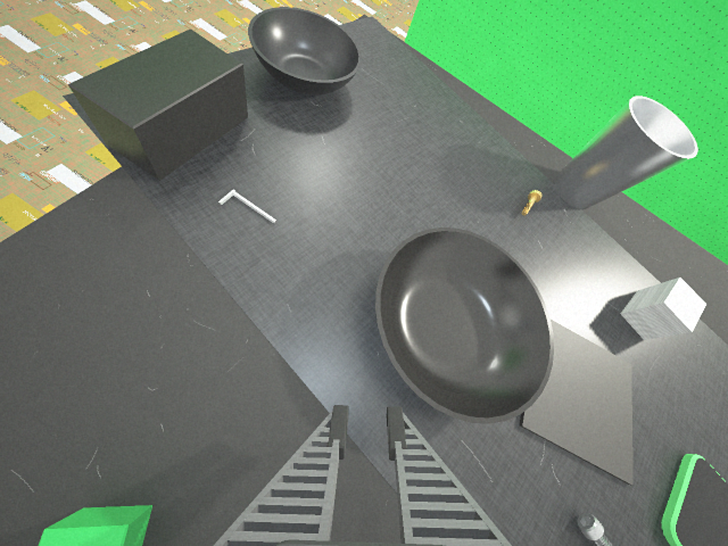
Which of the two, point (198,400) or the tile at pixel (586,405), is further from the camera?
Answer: the tile at pixel (586,405)
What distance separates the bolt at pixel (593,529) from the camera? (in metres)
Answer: about 0.180 m
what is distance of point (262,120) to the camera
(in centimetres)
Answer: about 25.1 cm
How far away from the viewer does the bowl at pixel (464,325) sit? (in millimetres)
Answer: about 221 mm
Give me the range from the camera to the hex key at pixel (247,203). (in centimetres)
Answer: about 21.4 cm
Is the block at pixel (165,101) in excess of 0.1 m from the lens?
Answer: yes
